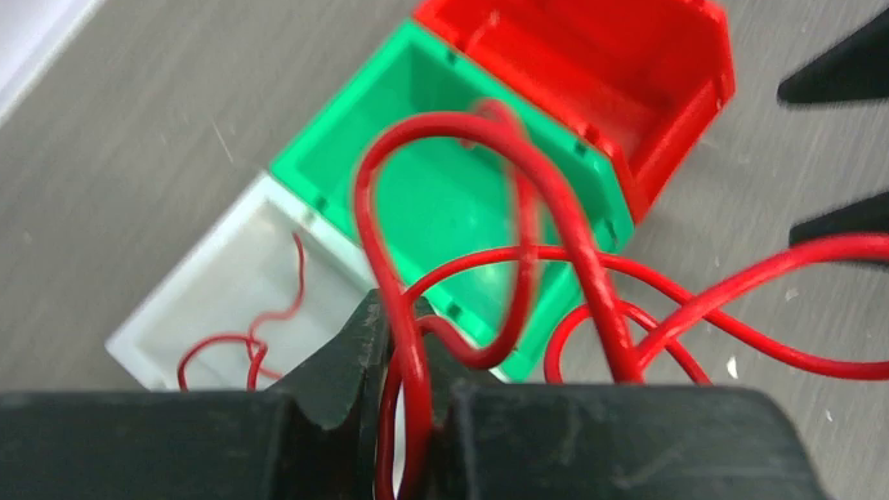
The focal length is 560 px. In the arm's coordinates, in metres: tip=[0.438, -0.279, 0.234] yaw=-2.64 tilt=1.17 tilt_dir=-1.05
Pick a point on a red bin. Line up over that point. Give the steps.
Red bin: at (594, 34)
Going straight down, the gripper lands at: (409, 364)
Offset right in the picture ≈ 0.132 m
Offset up in the picture ≈ 0.226 m
Picture right, in the arm's axes = (cos(yaw), sin(yaw)) = (cos(-2.64), sin(-2.64)) = (-0.877, -0.481)
Picture up, in the arm's axes = (-sin(yaw), cos(yaw)) = (0.481, -0.877)
Move = offset right * picture right + offset up * picture up = 0.132 * (-0.877, -0.481) + 0.226 * (0.481, -0.877) = (-0.007, -0.262) m
Goal = tip + move = (0.438, -0.279) + (-0.007, -0.262) = (0.431, -0.541) m
Distance to move = sqrt((-0.007)^2 + (-0.262)^2) = 0.262 m
Lined up to begin with (within 0.02 m)? 0.262 >= 0.02, so no
